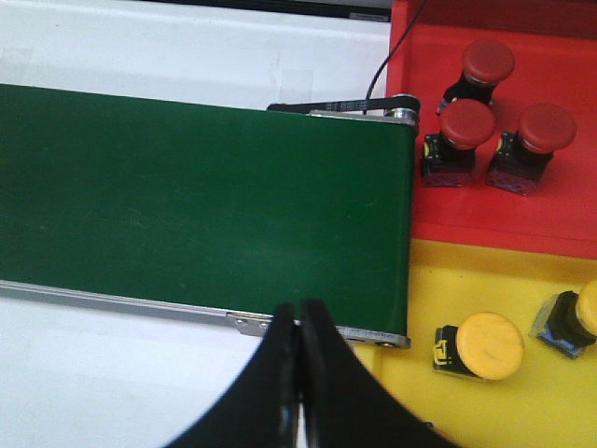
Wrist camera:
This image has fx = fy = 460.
What left-right and up-down translation of the end effector aligns it with the yellow tray at (542, 408), leaving depth alone (mm)?
165 right; 166 down
Find the offset of the cap at (490, 345) from the fingertip point, expressed in the gripper frame. (in mm)
107 right; 93 down; 124 forward
Compute the distance along the gripper's forward axis from the finger tips to the red tray at (552, 219). (in mm) Number only.
250
After a 380 millimeters push forward along its pointing axis, is the end effector still shy of the yellow tray at (542, 408)?
No.
